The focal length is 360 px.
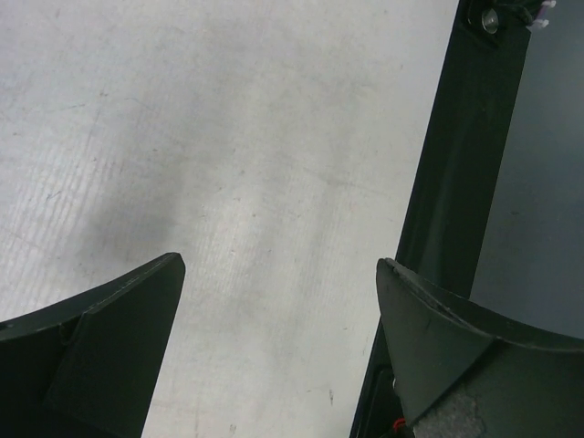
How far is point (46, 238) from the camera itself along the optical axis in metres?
0.257

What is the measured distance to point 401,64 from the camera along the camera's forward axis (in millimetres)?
390

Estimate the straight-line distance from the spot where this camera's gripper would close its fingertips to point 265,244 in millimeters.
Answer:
184

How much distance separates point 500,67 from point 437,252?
257 millimetres

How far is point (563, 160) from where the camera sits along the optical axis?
537mm

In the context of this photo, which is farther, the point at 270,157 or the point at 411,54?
the point at 411,54

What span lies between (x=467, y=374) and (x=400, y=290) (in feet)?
0.150

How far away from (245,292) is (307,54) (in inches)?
9.10

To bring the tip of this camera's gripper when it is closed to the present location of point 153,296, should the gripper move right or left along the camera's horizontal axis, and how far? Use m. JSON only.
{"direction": "left", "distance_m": 0.041}

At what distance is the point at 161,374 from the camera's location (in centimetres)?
29.8

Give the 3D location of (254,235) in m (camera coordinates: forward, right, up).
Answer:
(0.327, -0.033, -0.011)

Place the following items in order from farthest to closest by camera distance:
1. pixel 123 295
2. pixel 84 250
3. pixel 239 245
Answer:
pixel 239 245
pixel 84 250
pixel 123 295

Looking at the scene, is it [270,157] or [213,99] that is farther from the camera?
[270,157]

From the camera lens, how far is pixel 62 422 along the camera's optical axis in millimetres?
75

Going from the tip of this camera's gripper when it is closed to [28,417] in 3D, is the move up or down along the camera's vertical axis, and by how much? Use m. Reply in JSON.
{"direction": "down", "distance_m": 0.020}

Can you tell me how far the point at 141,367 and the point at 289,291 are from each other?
240 mm

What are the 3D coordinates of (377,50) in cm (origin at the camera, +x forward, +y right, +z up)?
(37.5, 9.2, 18.1)

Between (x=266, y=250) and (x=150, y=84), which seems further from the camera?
(x=266, y=250)

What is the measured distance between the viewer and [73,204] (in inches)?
10.34

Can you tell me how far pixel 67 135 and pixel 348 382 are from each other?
13.73 inches

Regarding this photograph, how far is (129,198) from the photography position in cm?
27.9

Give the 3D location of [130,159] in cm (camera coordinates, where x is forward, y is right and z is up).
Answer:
(27.8, -12.4, 5.0)

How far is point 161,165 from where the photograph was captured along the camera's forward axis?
28.8cm

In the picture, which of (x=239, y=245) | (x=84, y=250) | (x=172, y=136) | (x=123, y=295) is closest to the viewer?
(x=123, y=295)

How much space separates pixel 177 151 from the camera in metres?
0.293

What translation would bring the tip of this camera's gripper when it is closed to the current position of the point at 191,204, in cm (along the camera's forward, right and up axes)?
(15.1, -7.8, 3.2)

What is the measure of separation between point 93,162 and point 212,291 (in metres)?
0.139
